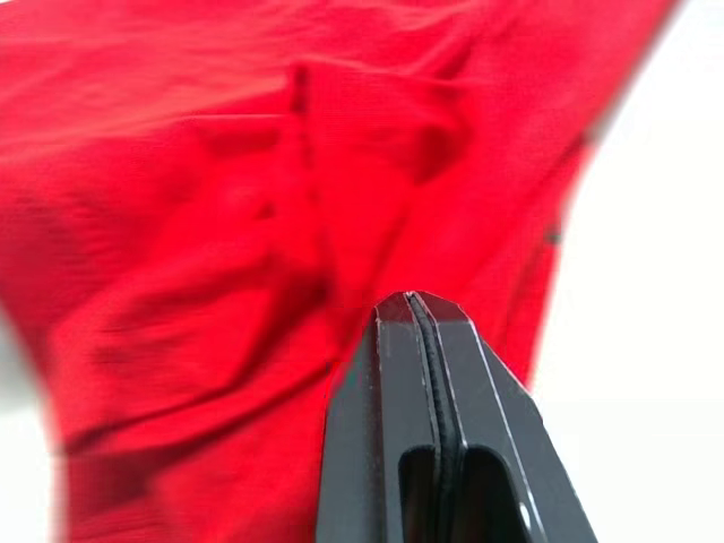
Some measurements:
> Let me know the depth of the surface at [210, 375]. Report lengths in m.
0.094 meters
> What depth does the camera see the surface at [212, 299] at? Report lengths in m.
0.101 meters
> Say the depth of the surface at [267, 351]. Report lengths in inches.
3.9 inches
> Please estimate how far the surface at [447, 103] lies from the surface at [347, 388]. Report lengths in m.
0.102 meters
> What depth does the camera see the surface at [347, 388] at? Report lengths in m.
0.065 meters
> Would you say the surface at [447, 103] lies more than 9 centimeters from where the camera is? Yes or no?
yes
